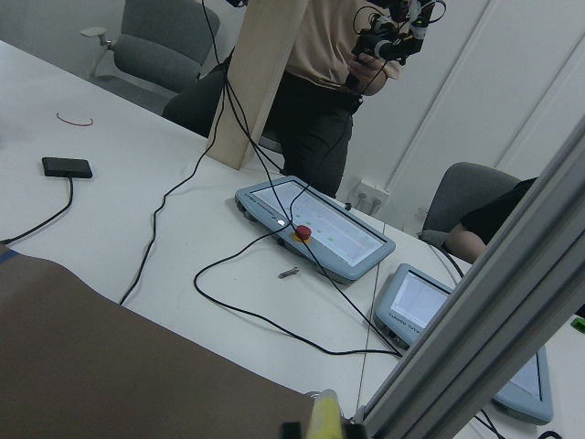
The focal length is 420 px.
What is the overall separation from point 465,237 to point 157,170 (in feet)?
2.70

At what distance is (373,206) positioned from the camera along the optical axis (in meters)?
2.36

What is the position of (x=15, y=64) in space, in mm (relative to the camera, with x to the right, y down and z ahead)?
(-681, -385, 1035)

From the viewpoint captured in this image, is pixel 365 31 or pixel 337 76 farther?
pixel 337 76

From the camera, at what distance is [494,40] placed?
6.274ft

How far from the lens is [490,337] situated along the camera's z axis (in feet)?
0.97

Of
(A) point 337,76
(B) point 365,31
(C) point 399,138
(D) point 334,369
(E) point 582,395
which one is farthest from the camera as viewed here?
(C) point 399,138

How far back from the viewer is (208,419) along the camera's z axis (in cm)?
35.1

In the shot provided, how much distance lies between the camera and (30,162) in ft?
2.41

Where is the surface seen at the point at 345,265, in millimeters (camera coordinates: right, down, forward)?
(97, 81, 770)

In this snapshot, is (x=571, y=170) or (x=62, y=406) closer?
(x=571, y=170)

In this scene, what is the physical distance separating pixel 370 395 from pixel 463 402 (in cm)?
27.9

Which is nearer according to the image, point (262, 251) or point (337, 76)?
point (262, 251)

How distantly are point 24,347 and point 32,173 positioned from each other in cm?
46.4

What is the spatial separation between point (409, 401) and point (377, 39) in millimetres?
854

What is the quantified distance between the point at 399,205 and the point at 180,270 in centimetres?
188.5

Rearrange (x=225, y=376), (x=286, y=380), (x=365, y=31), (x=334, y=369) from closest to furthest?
1. (x=225, y=376)
2. (x=286, y=380)
3. (x=334, y=369)
4. (x=365, y=31)

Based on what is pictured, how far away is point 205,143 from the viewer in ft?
3.48

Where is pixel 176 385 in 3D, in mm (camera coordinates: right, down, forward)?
(-100, 142, 366)

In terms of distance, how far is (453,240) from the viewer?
47.13 inches

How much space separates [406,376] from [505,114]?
6.745ft

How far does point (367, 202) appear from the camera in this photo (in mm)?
2358

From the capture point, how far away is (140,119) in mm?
1038
